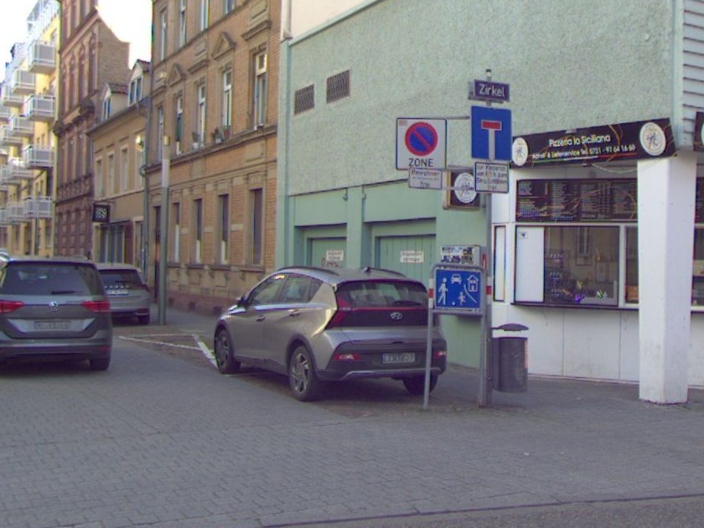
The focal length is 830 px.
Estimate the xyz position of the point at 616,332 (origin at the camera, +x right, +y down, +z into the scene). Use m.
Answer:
(3.67, 0.91, 11.40)

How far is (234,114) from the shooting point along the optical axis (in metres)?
21.8

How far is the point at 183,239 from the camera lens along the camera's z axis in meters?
25.7

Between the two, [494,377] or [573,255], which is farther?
[573,255]

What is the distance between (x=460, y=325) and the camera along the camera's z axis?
13.0 meters

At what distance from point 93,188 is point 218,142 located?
55.8 feet

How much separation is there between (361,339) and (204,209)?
612 inches

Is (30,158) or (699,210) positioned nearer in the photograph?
(699,210)

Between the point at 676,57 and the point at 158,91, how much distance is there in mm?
21790

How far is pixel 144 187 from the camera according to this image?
97.3ft

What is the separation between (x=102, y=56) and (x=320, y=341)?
32402 millimetres

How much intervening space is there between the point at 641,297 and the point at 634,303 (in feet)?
0.42

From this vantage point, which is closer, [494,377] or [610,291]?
[494,377]

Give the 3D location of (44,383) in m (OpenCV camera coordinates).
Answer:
(-3.79, 1.42, 10.32)

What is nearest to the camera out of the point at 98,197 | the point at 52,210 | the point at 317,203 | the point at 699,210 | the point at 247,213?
the point at 699,210

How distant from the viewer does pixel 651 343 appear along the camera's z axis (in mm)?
9734

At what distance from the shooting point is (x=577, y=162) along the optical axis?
451 inches

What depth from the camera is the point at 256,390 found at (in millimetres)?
10080

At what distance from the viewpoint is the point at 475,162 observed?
9314 millimetres

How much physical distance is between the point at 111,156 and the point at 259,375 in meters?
25.5

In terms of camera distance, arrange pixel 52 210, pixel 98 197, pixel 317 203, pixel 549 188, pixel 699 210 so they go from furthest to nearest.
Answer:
pixel 52 210 > pixel 98 197 > pixel 317 203 > pixel 549 188 > pixel 699 210

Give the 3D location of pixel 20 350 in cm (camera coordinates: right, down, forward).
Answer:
(-424, 107, 1072)

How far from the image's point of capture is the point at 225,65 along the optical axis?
22918mm
